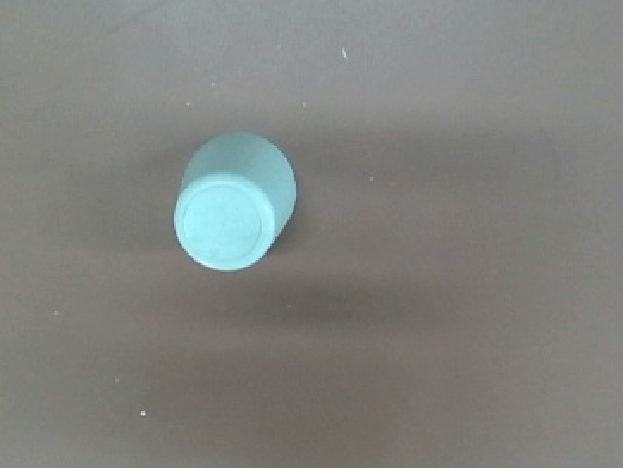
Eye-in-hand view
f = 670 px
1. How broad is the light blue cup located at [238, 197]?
~6.0 cm
